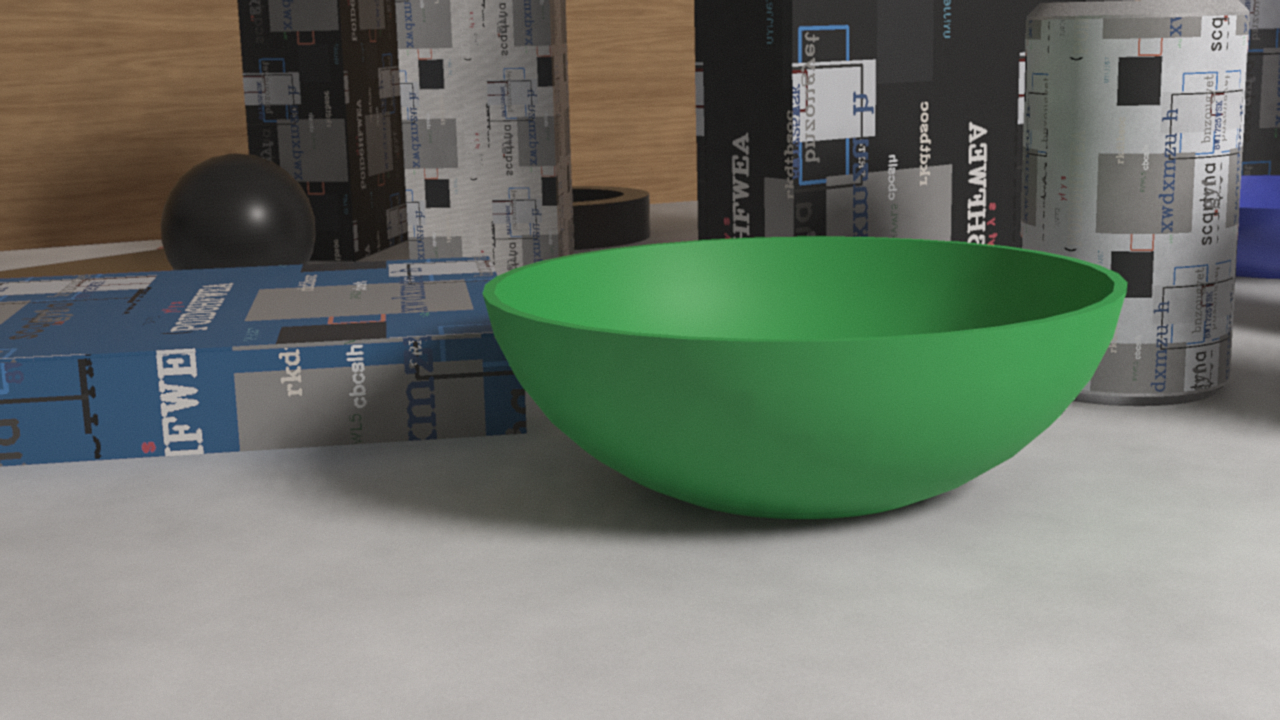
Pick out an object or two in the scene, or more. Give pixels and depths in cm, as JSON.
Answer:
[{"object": "can", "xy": [1142, 178], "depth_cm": 47.3}, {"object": "bowl", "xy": [805, 394], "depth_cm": 33.9}]

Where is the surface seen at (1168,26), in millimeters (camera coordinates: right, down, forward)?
(153, -97, 463)

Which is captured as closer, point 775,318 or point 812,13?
point 775,318

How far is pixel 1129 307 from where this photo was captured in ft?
1.580

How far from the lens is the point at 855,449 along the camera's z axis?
1.149 feet

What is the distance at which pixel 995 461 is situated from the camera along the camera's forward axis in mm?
378

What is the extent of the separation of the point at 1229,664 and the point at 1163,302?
0.665 feet

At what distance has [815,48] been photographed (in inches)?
22.98

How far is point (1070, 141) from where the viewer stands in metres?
0.481

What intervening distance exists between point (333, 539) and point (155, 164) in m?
0.820

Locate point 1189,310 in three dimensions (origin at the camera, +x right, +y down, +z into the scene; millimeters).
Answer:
(166, -15, 482)

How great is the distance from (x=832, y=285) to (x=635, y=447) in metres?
0.140

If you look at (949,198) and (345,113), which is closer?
(949,198)

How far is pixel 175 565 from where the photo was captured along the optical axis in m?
0.368

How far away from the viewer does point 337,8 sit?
807 mm

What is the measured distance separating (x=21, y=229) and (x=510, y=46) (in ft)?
1.797

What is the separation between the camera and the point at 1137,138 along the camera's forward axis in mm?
471

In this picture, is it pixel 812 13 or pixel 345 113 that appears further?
pixel 345 113
